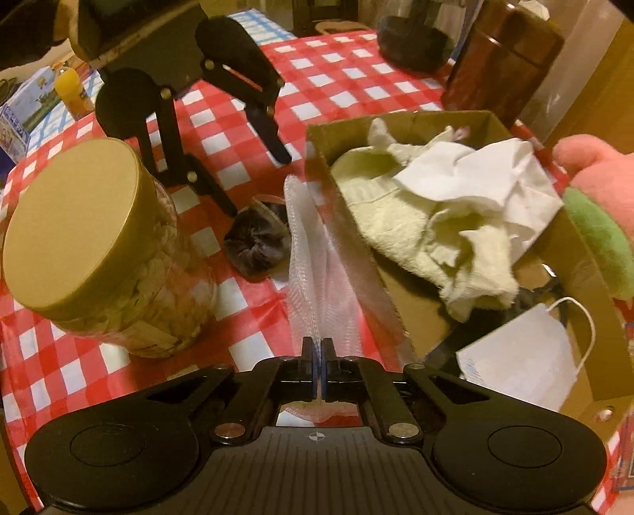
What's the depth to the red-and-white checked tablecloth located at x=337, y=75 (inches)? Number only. 13.5
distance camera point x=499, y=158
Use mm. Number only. 183
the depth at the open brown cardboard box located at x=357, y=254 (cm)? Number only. 18.6
